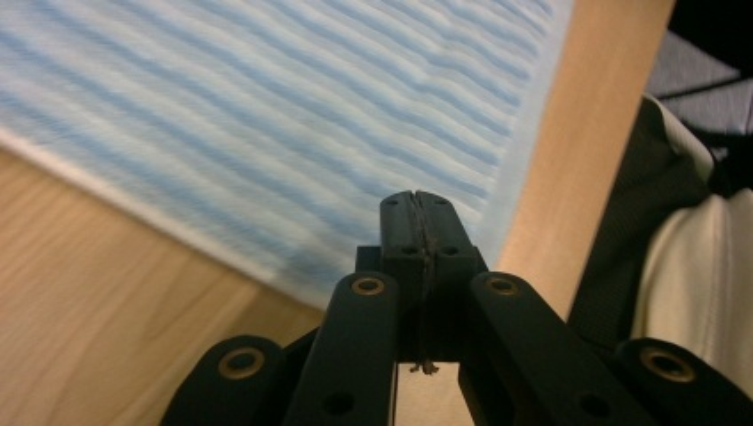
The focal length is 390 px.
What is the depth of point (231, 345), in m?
0.060
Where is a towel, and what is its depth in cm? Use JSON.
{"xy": [267, 114], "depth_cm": 15.9}
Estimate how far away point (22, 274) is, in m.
0.121
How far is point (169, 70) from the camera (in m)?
0.156
